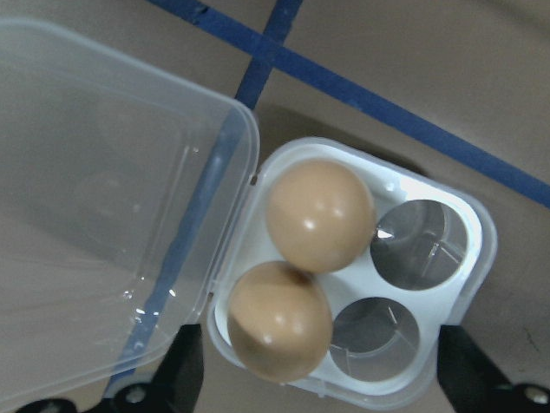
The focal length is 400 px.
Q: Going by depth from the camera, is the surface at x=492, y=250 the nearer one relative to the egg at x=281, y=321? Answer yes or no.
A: No.
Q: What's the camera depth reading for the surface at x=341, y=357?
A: Around 18.9 centimetres.
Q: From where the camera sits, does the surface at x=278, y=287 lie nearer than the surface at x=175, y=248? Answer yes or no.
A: Yes.
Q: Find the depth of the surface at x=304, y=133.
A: Around 18.7 centimetres.
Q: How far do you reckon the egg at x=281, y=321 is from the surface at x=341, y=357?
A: Around 5.9 centimetres.
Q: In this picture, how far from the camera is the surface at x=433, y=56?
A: Around 18.1 centimetres.
